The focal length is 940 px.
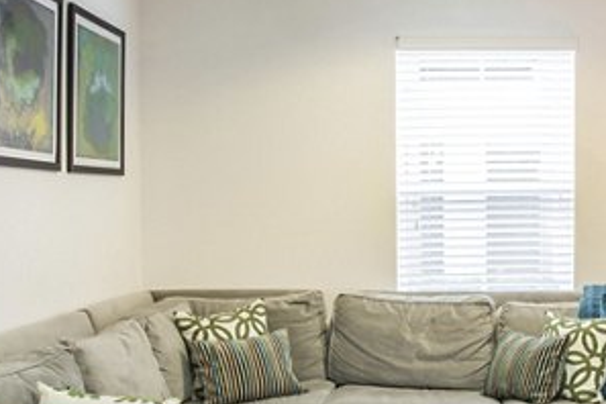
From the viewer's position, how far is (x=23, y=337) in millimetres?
3221

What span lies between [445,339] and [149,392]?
1.51m

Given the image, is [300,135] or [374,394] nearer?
[374,394]

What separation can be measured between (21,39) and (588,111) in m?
2.71

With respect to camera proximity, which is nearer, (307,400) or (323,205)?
(307,400)

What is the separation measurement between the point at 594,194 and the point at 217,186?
192cm

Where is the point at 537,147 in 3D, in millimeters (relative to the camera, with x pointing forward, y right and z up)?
(4721, 1192, 278)

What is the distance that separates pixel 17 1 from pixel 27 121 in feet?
1.36

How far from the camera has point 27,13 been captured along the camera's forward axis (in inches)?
139

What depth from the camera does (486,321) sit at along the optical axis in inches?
169

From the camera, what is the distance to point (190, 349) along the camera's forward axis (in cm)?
402

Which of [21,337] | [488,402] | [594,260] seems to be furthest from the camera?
[594,260]

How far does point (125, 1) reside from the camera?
471cm

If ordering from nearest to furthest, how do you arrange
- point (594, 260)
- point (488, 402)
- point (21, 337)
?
1. point (21, 337)
2. point (488, 402)
3. point (594, 260)

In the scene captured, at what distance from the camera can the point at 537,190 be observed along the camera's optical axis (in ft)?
15.5

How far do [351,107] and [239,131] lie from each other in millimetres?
580

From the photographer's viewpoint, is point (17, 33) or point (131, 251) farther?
point (131, 251)

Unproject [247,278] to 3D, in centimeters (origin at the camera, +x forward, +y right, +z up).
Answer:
(486, -28, -39)

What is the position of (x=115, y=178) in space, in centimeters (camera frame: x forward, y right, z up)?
(455, -86, 10)

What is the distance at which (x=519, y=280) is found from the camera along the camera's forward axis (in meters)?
4.73

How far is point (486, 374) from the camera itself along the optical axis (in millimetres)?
4139

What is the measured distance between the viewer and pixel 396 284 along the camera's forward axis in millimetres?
4779

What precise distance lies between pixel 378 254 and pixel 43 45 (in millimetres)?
1925
